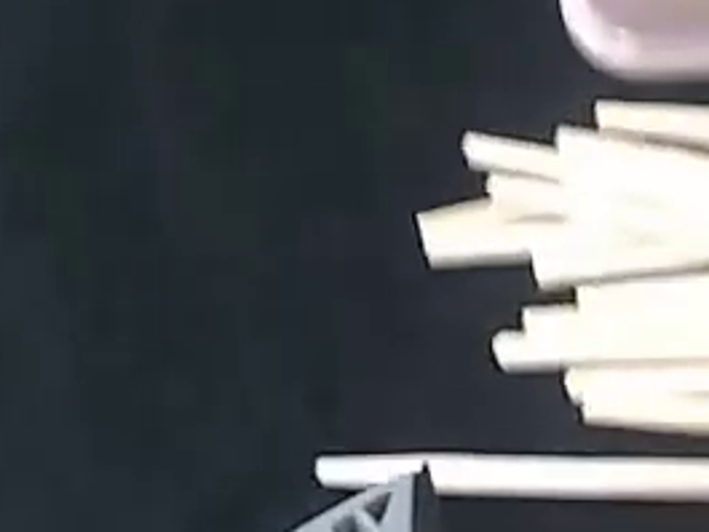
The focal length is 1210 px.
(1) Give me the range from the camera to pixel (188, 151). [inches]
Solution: 9.4in
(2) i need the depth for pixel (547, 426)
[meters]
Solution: 0.203m
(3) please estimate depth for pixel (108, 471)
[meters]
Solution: 0.214m
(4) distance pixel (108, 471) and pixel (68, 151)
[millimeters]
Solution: 66mm
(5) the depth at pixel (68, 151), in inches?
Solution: 9.6in
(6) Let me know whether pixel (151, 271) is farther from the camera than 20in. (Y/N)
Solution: N
